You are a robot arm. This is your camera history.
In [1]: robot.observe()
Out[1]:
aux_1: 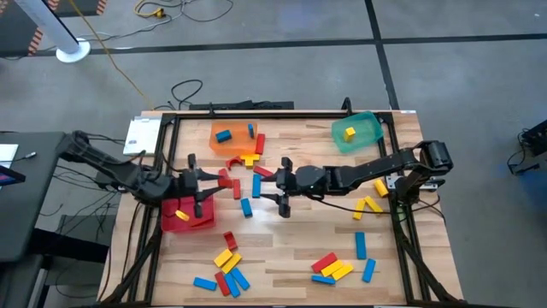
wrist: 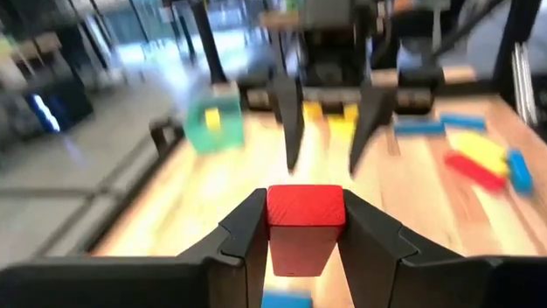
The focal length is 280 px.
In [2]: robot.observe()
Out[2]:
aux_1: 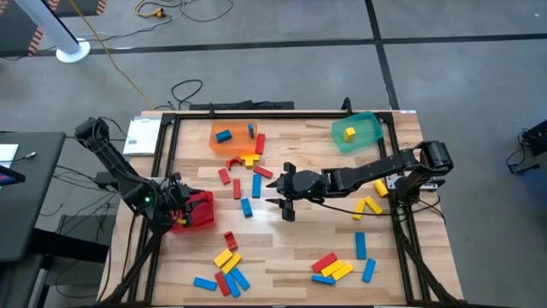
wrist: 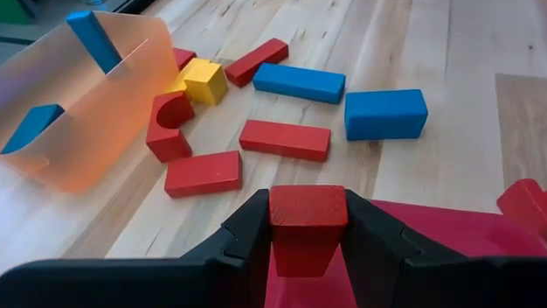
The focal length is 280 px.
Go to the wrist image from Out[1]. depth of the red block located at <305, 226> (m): 0.09
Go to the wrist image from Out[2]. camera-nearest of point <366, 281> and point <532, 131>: point <366, 281>
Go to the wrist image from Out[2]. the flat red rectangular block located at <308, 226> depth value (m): 0.09
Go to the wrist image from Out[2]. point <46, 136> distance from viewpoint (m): 0.20
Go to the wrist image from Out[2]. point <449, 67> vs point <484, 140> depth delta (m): 0.06
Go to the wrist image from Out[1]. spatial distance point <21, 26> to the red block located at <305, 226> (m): 4.51
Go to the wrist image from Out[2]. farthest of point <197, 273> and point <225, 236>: point <225, 236>
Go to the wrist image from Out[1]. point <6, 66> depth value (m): 3.04
